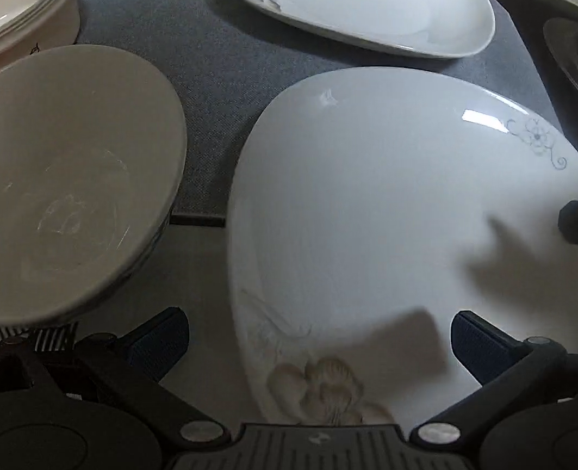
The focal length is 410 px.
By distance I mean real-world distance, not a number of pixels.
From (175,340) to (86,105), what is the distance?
0.097 metres

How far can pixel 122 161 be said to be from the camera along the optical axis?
0.143 metres

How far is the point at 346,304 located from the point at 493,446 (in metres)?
0.109

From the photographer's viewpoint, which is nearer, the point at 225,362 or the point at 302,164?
the point at 225,362

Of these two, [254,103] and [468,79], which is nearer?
[254,103]

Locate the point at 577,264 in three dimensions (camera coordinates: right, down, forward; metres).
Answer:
(0.152, 0.018, 0.174)

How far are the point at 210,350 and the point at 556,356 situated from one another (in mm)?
119

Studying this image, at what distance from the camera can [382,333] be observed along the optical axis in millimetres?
158

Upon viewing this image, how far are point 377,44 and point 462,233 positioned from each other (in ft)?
0.387

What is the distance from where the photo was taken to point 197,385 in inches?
5.62

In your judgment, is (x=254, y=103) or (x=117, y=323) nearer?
(x=117, y=323)

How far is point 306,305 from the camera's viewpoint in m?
0.153

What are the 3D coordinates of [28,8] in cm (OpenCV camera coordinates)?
(-14.5, -11.7, 15.8)

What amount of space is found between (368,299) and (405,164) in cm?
7.6

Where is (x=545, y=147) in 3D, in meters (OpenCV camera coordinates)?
(0.150, -0.051, 0.198)

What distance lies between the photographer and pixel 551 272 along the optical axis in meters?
0.176

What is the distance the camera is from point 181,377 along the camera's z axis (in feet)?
0.470

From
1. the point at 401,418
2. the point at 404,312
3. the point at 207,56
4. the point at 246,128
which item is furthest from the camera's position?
the point at 207,56

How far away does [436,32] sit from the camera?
24.5cm

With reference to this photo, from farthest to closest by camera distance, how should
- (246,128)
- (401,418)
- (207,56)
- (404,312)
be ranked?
(207,56) → (246,128) → (404,312) → (401,418)

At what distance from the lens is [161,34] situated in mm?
229

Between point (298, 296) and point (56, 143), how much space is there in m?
0.117

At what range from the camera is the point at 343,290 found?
0.162 m
